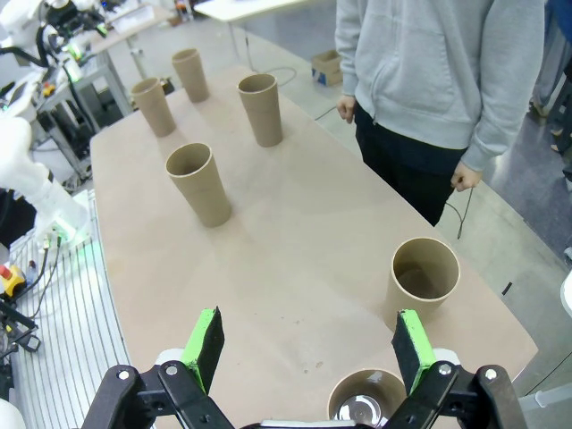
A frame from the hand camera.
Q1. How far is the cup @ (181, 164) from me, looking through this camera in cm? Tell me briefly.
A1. Around 57.3 centimetres.

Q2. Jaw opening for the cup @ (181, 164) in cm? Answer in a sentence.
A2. That'd be about 7.3 centimetres.

